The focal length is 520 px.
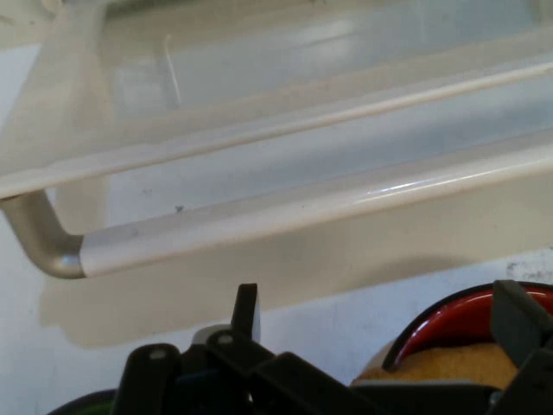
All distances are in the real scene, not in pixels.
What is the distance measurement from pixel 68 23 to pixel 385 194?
0.783 ft

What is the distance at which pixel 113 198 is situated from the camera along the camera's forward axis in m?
0.40

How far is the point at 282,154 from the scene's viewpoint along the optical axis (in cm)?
40.4

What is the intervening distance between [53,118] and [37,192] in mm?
43

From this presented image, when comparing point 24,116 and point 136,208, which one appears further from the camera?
point 136,208

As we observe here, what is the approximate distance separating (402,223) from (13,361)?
0.931 ft

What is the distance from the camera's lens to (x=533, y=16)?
42.1 cm

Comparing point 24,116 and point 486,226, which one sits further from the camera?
point 486,226

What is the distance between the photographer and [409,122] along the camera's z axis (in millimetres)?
405

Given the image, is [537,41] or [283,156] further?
[283,156]

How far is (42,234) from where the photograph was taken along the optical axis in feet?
0.76

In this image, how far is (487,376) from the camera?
256 millimetres

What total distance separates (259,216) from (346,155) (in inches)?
6.70

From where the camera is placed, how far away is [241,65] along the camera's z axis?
1.365 ft

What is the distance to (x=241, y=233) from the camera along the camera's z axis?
24.6 centimetres

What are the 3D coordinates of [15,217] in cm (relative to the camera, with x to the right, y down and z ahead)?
(-11.0, 0.4, 22.3)

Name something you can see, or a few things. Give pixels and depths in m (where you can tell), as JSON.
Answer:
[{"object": "bread", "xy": [441, 367], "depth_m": 0.255}, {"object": "green bowl", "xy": [83, 407]}]

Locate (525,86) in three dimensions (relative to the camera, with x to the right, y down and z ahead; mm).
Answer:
(192, -93, 407)
